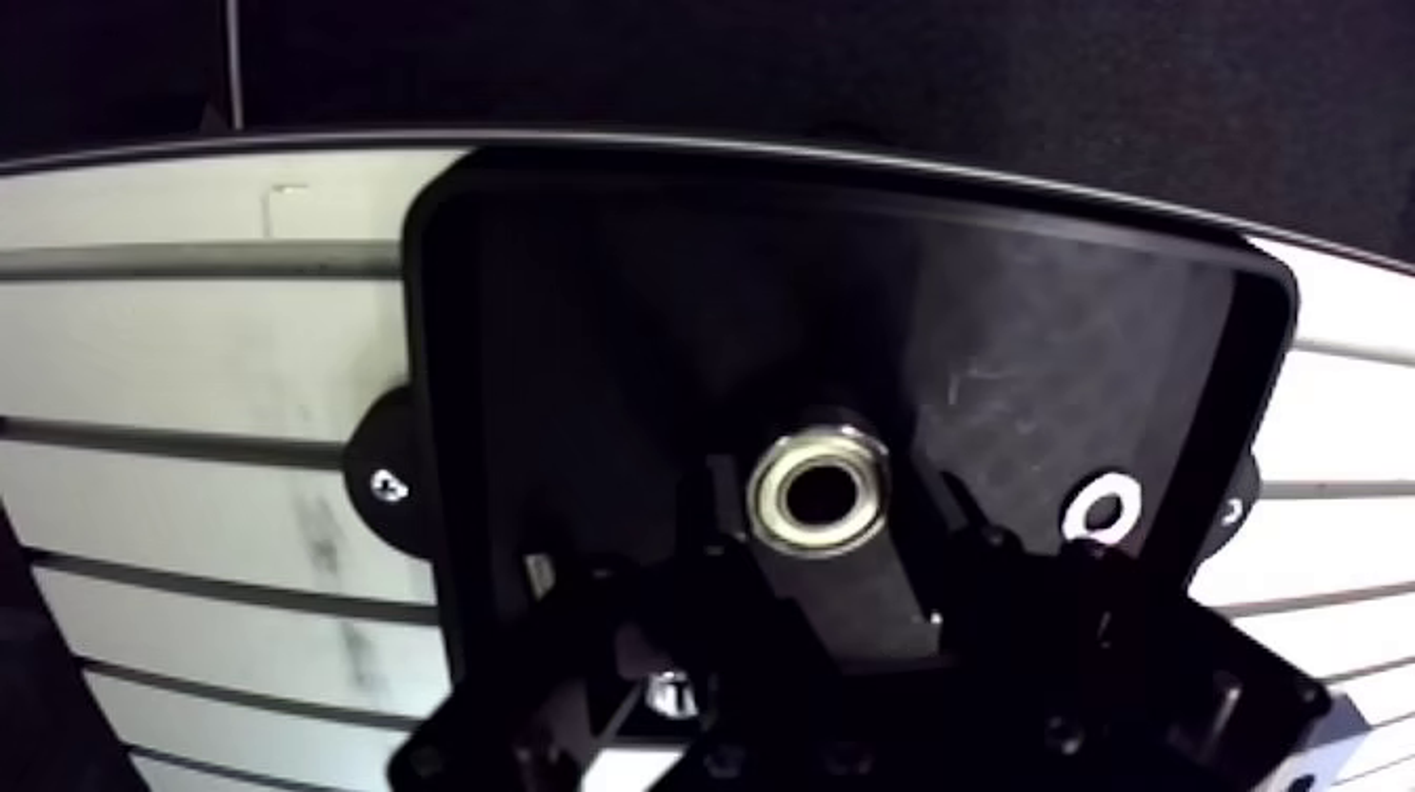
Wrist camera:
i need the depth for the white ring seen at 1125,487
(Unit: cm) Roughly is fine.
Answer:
19 cm.
